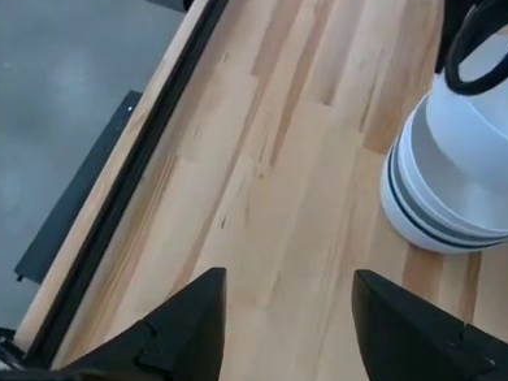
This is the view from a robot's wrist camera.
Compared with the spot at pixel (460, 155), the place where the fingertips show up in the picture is lower.
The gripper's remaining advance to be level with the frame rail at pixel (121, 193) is 0.352 m.
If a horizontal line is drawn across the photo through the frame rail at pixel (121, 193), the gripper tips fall below it.
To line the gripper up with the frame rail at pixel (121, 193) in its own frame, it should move 0.164 m left and 0.079 m down.
